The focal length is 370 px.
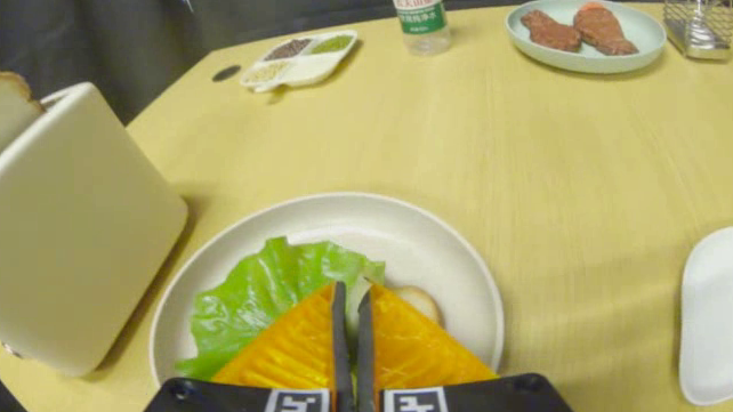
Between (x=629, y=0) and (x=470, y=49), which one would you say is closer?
(x=470, y=49)

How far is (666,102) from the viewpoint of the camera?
276 millimetres

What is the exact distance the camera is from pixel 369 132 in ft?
1.221

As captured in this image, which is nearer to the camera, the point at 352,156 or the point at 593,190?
the point at 593,190

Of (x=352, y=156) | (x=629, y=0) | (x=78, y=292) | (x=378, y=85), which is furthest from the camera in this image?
(x=629, y=0)

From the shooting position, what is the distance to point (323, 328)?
12.2 centimetres

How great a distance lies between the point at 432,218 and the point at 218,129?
1.166 ft

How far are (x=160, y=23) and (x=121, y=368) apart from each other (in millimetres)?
888

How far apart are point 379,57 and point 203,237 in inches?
14.87

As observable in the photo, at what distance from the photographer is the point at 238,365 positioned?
0.097 meters

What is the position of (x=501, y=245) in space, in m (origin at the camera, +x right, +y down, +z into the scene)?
(0.090, 0.033, 0.241)

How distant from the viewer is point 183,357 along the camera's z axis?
20.2 centimetres

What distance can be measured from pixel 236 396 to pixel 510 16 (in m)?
0.548

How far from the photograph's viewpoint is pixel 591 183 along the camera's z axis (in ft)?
0.823

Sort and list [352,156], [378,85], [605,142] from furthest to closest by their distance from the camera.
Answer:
[378,85]
[352,156]
[605,142]

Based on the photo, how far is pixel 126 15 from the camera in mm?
649

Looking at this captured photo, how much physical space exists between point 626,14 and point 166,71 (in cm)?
100.2

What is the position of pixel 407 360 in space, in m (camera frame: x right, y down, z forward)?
(0.012, 0.054, 0.104)

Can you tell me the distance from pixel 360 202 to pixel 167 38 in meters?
0.847

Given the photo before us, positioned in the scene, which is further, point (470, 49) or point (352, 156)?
point (470, 49)

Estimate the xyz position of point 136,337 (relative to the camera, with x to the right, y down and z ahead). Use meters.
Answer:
(-0.184, 0.133, 0.249)

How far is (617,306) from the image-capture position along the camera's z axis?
0.598 feet

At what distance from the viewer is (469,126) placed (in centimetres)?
34.0
